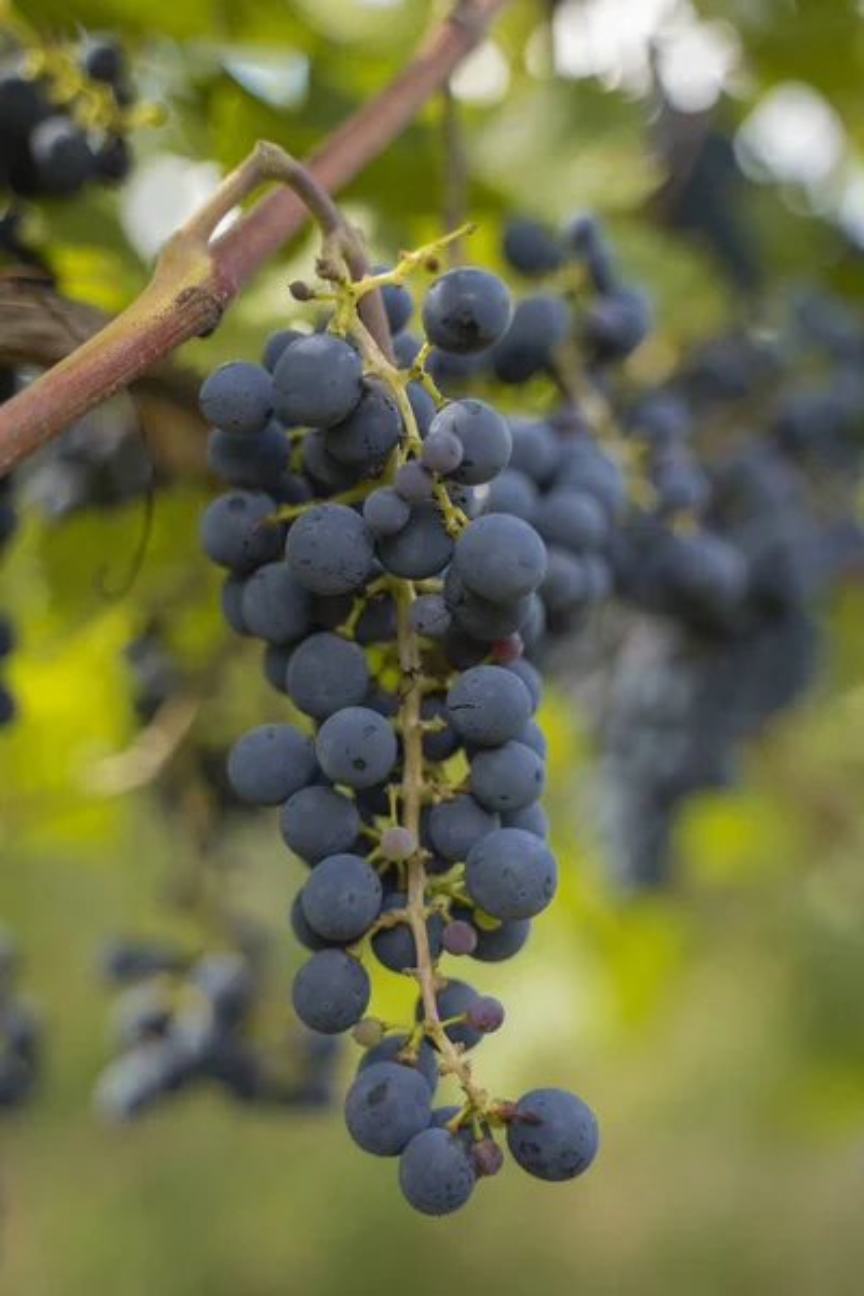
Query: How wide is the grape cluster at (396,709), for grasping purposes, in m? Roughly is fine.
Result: I'd say 0.05 m.
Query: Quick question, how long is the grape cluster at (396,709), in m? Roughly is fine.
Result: My estimate is 0.15 m.
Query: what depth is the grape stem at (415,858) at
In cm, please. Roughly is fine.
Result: The grape stem at (415,858) sits about 33 cm away.
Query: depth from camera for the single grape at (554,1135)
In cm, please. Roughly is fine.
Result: Approximately 31 cm.
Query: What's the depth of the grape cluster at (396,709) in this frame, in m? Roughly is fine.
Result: Estimated at 0.35 m.
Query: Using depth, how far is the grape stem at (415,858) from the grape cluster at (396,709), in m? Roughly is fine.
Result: It's about 0.03 m.
